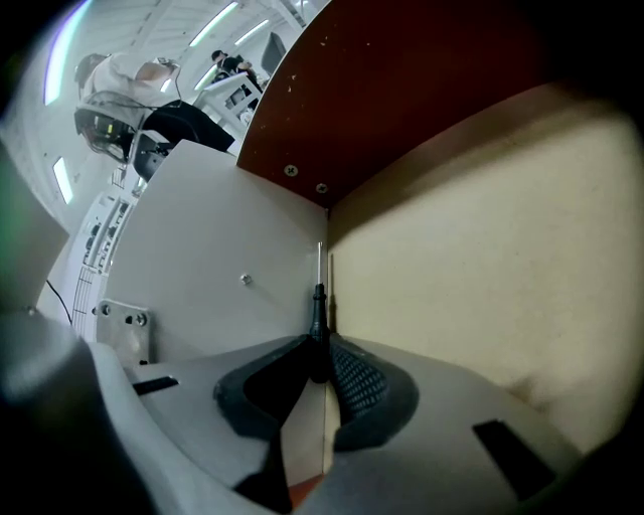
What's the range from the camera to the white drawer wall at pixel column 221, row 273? 0.086 m
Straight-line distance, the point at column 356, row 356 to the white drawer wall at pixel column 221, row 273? 0.095 m
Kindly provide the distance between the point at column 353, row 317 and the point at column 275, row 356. 0.056 m
